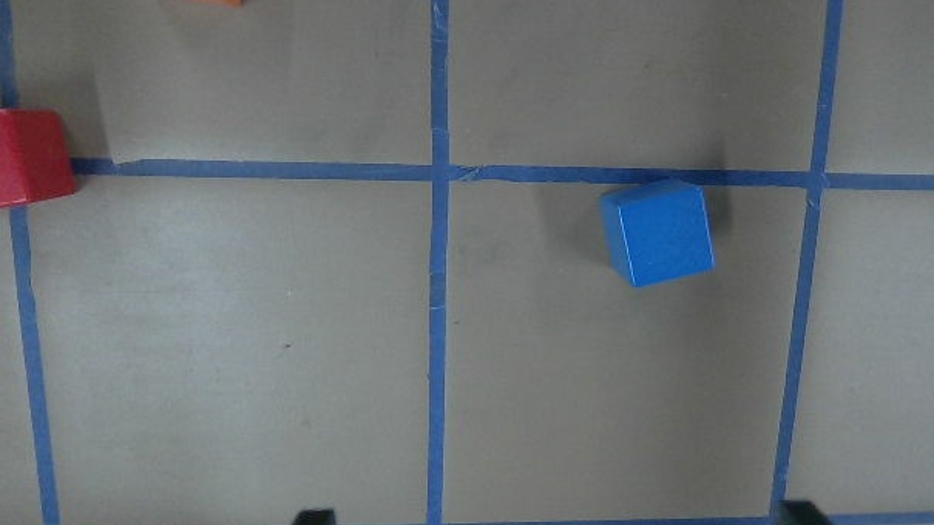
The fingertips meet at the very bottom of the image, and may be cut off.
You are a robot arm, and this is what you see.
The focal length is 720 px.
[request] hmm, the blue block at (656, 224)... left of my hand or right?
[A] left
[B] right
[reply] B
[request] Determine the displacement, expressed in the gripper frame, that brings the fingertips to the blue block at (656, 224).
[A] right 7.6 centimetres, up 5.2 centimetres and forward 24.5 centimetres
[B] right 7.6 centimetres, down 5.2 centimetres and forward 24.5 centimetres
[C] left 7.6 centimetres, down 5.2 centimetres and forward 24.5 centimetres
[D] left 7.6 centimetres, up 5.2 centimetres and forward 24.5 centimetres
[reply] A
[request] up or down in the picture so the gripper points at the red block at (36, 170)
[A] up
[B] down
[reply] A
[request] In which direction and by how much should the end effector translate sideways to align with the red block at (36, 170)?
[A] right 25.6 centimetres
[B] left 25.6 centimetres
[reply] B
